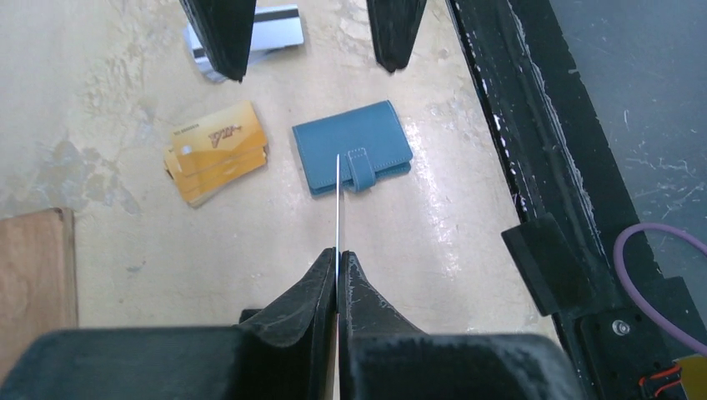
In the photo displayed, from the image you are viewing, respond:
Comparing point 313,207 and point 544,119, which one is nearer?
point 313,207

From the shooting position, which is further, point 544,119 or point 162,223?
point 544,119

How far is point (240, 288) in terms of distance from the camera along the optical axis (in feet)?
1.06

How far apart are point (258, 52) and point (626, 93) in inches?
16.16

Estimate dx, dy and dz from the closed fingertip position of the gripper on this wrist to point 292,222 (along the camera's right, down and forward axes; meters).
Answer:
(-0.056, -0.006, 0.196)

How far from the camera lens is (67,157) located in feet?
1.16

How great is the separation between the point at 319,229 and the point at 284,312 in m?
0.26

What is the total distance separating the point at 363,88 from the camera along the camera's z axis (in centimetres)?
39.2

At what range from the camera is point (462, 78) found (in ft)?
1.32

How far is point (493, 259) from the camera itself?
342 mm

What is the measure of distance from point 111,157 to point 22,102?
0.391ft

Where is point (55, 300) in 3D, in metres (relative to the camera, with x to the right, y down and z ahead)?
(-0.259, 0.083, 0.302)

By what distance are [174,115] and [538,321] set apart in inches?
16.24

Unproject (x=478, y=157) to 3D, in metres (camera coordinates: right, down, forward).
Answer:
(0.125, -0.048, 0.374)

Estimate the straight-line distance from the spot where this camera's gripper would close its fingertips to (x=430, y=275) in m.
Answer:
0.21

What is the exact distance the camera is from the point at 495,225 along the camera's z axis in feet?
1.16

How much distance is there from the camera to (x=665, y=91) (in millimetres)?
397

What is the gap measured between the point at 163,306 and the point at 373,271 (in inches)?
7.46

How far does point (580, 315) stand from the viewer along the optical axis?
325mm

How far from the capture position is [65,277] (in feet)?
1.01

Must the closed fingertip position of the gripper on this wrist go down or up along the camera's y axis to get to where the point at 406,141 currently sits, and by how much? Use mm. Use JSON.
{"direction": "up", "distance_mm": 85}

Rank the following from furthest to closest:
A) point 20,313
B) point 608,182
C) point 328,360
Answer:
point 608,182 > point 20,313 > point 328,360

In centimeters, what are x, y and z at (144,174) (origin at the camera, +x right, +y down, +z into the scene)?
(-21.2, -2.8, 35.2)

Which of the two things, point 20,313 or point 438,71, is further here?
point 438,71

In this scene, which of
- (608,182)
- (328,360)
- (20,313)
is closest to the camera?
(328,360)

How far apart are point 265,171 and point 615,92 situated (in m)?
0.39

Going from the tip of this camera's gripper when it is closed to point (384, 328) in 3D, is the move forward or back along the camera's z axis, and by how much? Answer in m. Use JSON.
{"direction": "back", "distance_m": 0.073}
